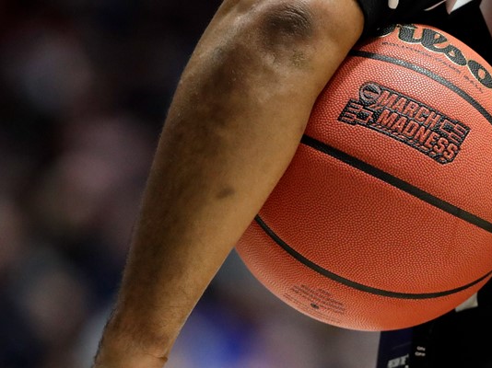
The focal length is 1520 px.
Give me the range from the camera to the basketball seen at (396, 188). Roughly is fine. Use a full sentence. The distance from the camera to the basketball seen at (396, 188) is 117 centimeters.
